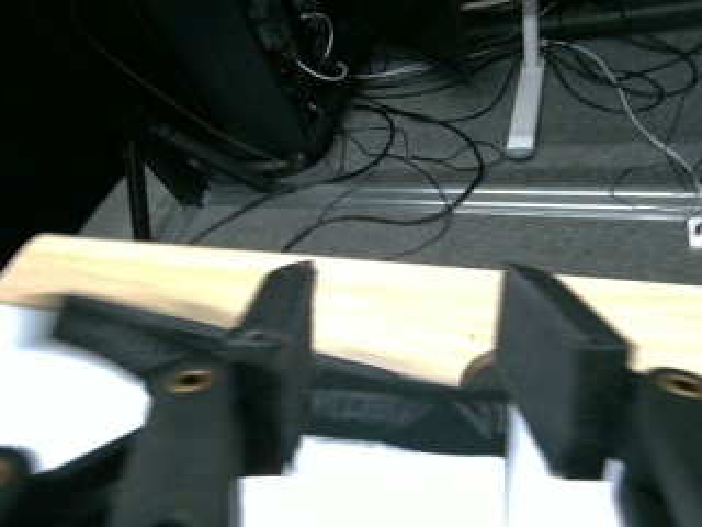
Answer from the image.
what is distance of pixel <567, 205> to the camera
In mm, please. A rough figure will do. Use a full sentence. From the look of it, pixel <567, 205> is 1166 mm from the camera.
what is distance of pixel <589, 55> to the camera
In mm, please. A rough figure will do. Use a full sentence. From the look of it, pixel <589, 55> is 1415 mm from the camera.
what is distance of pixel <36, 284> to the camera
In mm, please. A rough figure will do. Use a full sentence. From the look of it, pixel <36, 284> is 515 mm from the camera.
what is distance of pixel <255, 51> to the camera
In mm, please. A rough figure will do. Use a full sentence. From the look of it, pixel <255, 51> is 1165 mm from the camera.
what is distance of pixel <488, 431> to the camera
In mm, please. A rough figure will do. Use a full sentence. From the look of it, pixel <488, 431> is 256 mm from the camera.
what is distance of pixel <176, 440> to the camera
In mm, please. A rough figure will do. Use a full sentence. From the look of it, pixel <176, 440> is 54 mm from the camera.
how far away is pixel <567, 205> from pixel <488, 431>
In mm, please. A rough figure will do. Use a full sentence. Measured in 3D, the distance from pixel <488, 431> to pixel <567, 205> is 1046 mm.
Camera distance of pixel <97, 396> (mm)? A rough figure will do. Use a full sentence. The photo places pixel <97, 396> at a depth of 367 mm.
